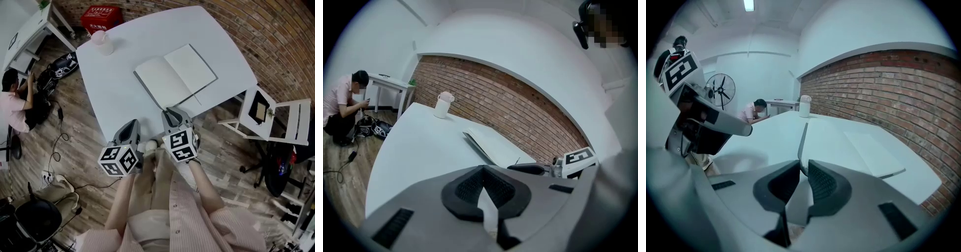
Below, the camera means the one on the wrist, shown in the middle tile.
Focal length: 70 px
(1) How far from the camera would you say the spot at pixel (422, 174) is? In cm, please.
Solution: approx. 10.2 centimetres
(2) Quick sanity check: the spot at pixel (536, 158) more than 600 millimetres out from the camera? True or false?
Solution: true
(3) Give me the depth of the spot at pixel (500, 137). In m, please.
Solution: approx. 0.673 metres
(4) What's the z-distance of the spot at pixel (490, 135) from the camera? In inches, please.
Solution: approx. 22.5 inches
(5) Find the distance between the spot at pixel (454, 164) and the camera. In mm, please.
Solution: approx. 169 millimetres
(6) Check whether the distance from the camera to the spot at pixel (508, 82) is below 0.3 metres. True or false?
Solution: false
